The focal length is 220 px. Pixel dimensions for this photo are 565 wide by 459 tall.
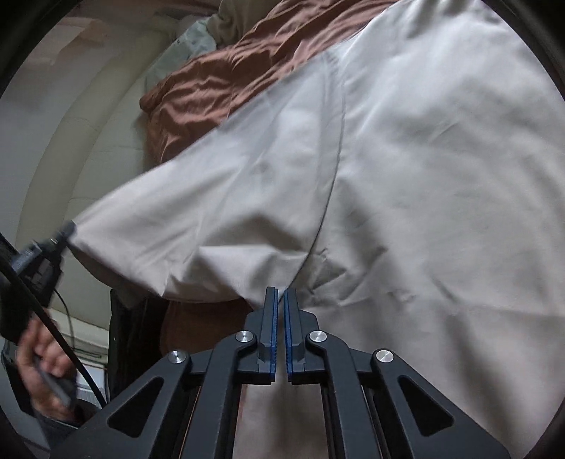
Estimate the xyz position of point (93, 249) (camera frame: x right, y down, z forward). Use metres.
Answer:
(-0.145, 0.008, 0.123)

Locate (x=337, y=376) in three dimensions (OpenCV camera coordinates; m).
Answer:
(0.017, 0.042, 0.057)

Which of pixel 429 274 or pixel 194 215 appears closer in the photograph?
pixel 429 274

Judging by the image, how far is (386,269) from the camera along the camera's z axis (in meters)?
0.13

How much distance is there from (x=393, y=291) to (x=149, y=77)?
108.6 centimetres

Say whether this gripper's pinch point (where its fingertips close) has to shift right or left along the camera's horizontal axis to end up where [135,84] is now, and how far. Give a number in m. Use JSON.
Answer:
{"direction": "left", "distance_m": 0.610}

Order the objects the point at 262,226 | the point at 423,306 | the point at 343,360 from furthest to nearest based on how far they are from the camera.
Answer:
the point at 262,226 → the point at 423,306 → the point at 343,360

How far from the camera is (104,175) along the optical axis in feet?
1.78

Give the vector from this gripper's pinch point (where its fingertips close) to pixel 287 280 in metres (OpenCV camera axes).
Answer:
(0.003, -0.011, 0.009)

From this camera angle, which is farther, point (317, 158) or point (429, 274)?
point (317, 158)

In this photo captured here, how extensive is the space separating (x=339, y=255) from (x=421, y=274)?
0.06 m

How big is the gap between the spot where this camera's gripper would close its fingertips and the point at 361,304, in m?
0.05

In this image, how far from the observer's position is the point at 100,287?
0.50m

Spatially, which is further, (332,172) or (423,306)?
(332,172)

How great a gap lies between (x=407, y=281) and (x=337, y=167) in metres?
0.09

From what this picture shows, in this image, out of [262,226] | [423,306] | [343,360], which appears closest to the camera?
[343,360]

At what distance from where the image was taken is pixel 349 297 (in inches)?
5.51

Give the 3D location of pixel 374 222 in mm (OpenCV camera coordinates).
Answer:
(59, -10, 132)

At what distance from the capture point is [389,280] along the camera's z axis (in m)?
0.12

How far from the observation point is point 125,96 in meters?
0.58

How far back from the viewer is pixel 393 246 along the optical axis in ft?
0.41

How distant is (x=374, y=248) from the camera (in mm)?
132

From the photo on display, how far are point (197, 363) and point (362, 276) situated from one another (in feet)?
0.36

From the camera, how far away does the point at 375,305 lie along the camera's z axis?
0.13 meters

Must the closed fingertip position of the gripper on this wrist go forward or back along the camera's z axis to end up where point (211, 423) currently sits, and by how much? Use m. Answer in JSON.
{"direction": "back", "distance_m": 0.092}

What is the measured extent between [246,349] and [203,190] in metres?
0.14

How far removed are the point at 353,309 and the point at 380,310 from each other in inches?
0.74
